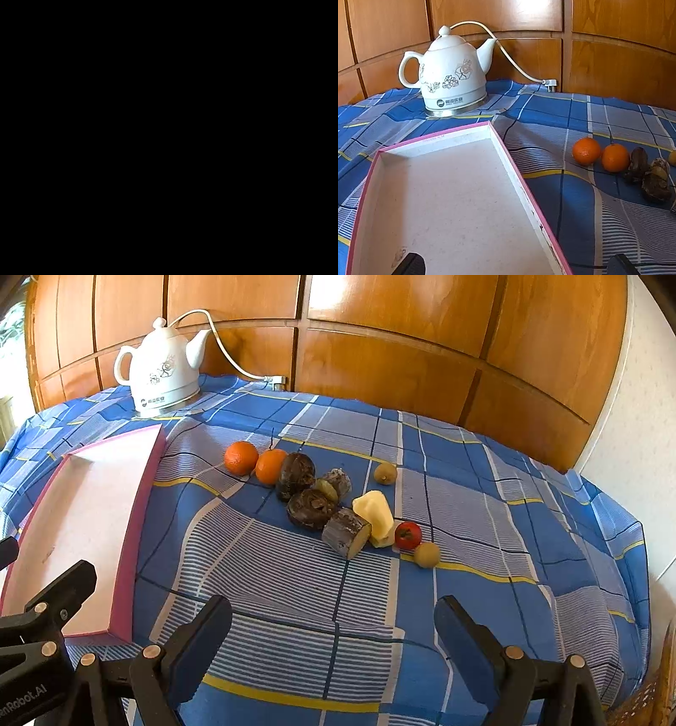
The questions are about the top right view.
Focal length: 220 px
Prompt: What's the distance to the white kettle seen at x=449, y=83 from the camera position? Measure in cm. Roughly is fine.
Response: 44 cm.

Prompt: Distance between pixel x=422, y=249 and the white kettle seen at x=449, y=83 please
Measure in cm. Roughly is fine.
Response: 34 cm.

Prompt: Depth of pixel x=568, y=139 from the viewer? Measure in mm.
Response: 354 mm.

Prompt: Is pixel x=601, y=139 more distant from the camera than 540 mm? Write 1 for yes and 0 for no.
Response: 0

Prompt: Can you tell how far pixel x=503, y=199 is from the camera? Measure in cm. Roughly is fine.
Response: 24 cm.

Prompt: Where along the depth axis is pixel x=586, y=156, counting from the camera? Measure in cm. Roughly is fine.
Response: 28 cm.

